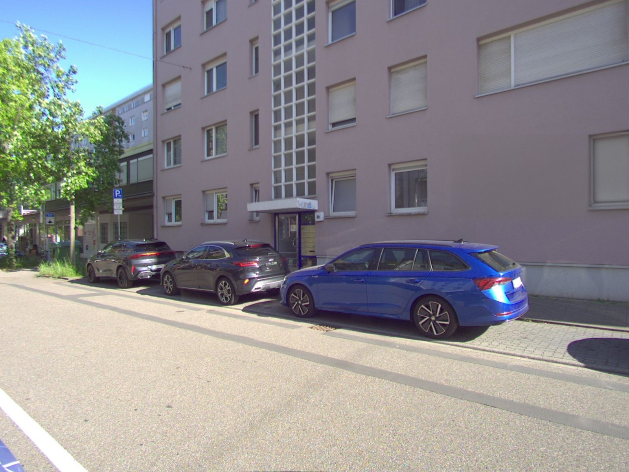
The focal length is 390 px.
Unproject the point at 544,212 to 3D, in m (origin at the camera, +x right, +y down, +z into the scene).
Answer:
(5.12, -0.51, 9.11)

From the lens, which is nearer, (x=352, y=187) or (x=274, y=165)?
(x=352, y=187)

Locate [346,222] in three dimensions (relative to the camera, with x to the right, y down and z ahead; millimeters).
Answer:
(1001, -417, 12317)

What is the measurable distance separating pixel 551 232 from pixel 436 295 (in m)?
4.51

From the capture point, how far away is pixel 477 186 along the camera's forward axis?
32.8ft

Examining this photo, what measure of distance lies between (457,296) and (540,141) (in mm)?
5324

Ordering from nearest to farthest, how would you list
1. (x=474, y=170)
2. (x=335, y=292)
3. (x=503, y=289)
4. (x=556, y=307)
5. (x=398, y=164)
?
1. (x=503, y=289)
2. (x=335, y=292)
3. (x=556, y=307)
4. (x=474, y=170)
5. (x=398, y=164)

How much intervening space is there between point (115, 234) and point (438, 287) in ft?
88.4

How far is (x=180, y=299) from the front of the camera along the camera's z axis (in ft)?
34.4

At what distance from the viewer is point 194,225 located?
17.4 metres

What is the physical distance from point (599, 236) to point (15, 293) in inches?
617

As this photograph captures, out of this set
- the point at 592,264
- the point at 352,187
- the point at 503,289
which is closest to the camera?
the point at 503,289

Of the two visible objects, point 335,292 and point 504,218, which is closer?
point 335,292

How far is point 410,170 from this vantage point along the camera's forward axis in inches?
446

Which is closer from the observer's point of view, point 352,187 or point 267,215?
point 352,187

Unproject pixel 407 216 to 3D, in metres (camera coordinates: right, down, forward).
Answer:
(2.58, -0.52, 11.09)

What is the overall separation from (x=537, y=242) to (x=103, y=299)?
435 inches

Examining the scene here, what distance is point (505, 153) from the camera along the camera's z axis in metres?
9.78

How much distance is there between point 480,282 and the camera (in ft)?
19.1

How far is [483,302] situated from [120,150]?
19212mm

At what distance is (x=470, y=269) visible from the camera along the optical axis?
5954 millimetres

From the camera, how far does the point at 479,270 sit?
19.3 feet

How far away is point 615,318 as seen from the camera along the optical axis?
698cm
